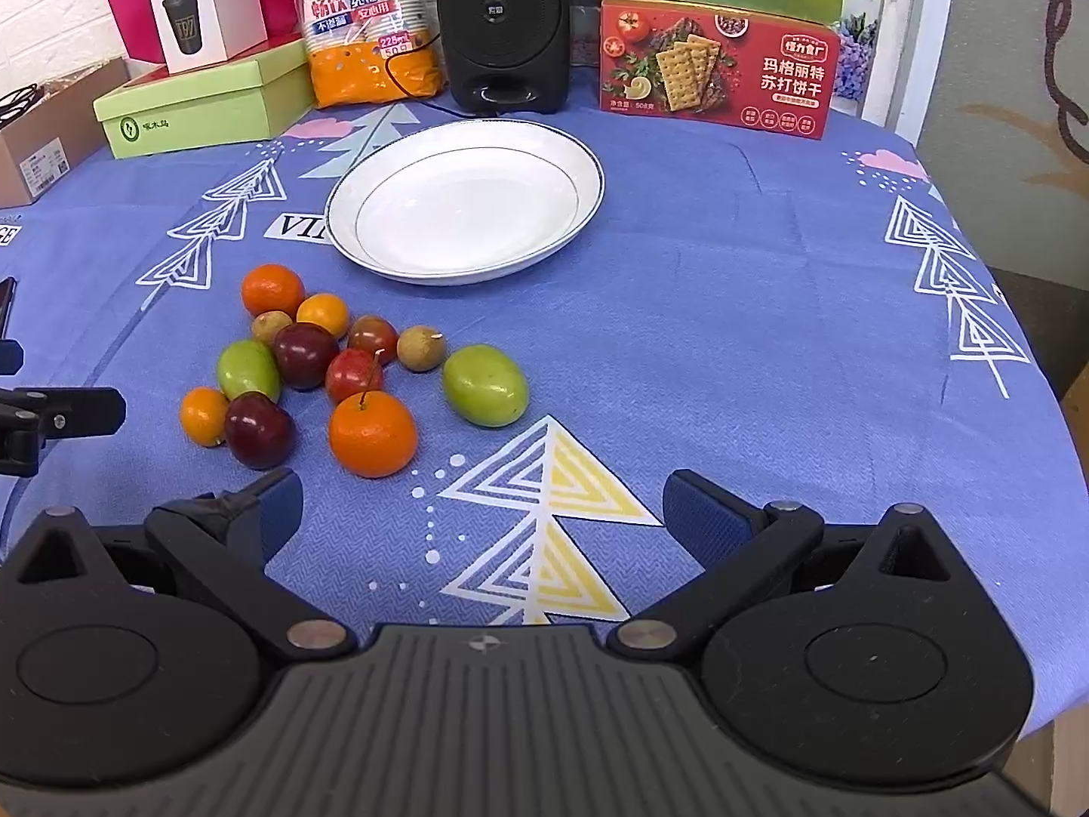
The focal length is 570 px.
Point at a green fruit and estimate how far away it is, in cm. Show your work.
Position in the image: (486, 384)
Endpoints: (454, 352), (515, 421)
Span in pixels = √((515 − 454)² + (421 − 352)²) = 92 px
Physical span ≈ 4.4 cm
Depth = focal length × physical span / span in pixels = 570 × 4.4 / 92 = 27.3 cm
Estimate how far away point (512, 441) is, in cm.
26.1
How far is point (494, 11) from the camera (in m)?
0.450
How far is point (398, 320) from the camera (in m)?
0.337
